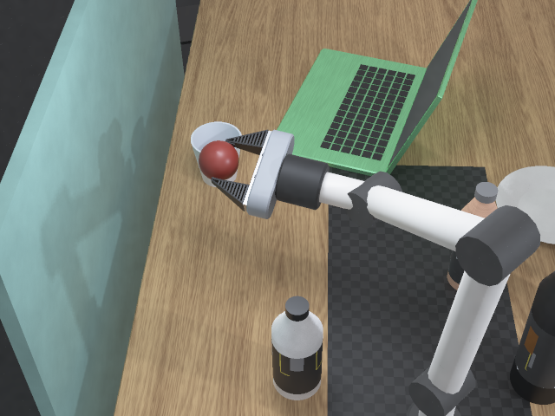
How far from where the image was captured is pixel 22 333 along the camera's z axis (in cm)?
94.9

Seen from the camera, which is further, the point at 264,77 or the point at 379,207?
the point at 264,77

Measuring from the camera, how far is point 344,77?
1.622 meters

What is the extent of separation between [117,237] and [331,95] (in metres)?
0.494

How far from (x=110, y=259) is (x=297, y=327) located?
0.432m

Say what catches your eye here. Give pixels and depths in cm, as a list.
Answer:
- ball [218,160]: 113.0 cm
- bottle [297,350]: 104.9 cm

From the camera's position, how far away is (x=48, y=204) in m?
1.026

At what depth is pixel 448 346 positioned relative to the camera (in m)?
0.919

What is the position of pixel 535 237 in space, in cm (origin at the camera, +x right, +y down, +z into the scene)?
(24.6, 2.8, 79.2)

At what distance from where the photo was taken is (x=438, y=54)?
1.556 metres

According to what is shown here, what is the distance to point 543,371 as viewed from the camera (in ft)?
3.508

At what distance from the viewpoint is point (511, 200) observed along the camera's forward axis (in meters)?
1.381

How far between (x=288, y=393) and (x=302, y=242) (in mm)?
290

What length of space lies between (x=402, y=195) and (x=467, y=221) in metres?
0.181

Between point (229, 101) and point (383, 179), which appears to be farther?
point (229, 101)

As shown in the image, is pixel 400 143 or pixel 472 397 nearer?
pixel 472 397

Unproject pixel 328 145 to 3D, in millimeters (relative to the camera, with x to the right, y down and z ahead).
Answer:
(90, -112, 1481)

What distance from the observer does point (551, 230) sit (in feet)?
4.398
